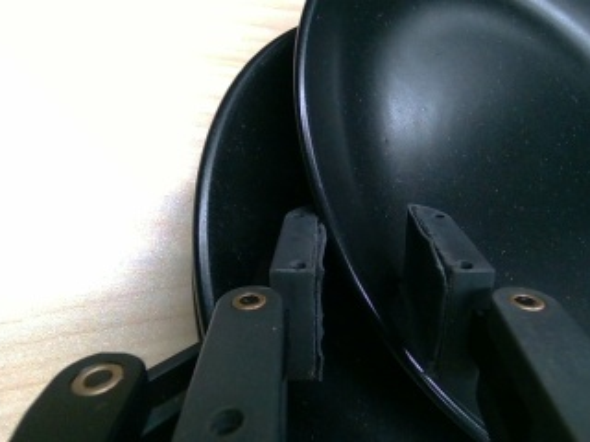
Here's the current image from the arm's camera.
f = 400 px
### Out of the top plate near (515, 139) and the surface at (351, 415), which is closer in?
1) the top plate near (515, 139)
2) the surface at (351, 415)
2

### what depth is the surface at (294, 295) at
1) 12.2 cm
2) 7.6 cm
2

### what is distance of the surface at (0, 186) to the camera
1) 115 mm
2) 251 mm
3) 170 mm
1

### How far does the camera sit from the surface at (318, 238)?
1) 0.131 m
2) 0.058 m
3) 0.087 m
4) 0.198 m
3

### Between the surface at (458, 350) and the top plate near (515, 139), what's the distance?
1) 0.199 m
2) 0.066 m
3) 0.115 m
3

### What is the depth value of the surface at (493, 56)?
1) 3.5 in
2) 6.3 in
2

